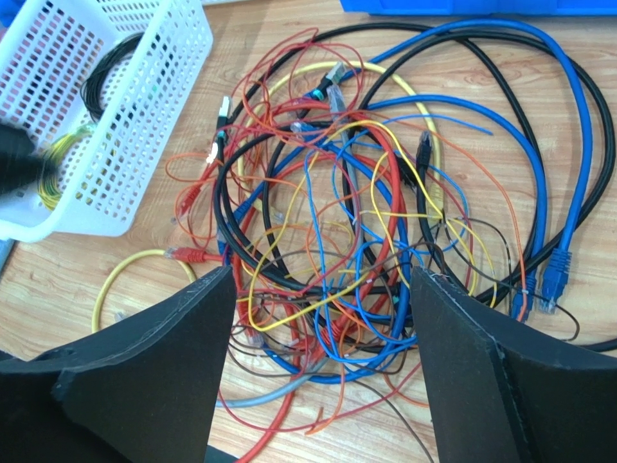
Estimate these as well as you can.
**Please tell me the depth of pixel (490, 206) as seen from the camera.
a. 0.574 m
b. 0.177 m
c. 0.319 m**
c. 0.319 m

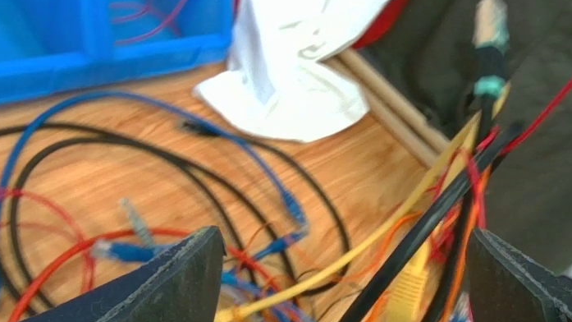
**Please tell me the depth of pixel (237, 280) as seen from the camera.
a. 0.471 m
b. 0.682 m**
a. 0.471 m

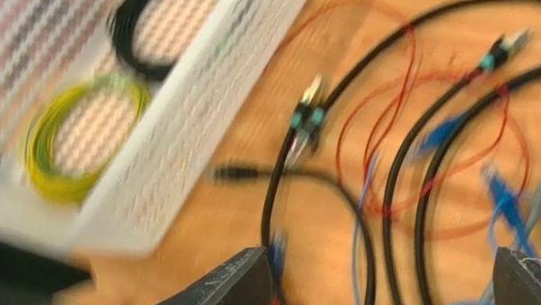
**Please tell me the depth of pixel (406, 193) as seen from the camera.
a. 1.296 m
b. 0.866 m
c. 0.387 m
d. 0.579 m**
c. 0.387 m

